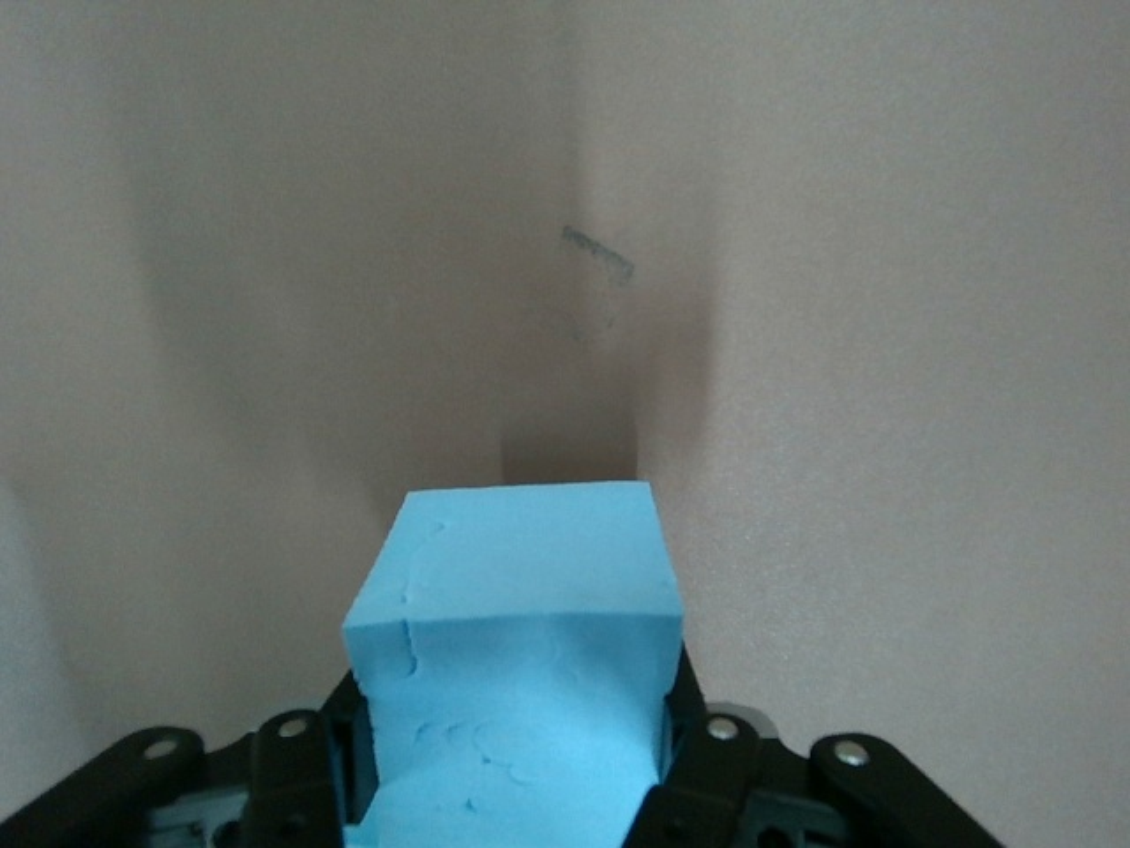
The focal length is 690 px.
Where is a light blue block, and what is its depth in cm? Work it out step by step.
Location: (516, 617)
Opposite edges: (352, 665), (677, 665)
Apparent span = 677 - 352 = 325 px
Real span ≈ 5.7 cm
Distance from the camera = focal length · real span / apparent span = 690 · 5.7 / 325 = 12.1 cm
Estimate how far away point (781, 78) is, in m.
0.153
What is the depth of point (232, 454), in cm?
19.2
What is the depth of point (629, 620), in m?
0.118
